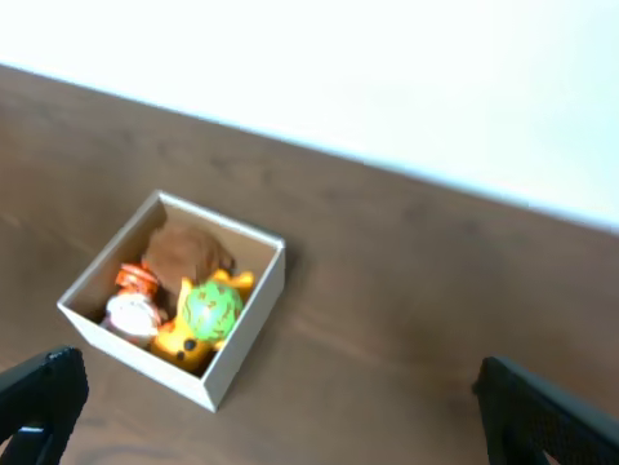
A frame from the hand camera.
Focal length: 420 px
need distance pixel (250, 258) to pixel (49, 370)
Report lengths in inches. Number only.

17.9

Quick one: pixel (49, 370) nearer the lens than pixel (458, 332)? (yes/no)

Yes

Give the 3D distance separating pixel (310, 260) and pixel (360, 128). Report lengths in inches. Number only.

9.5

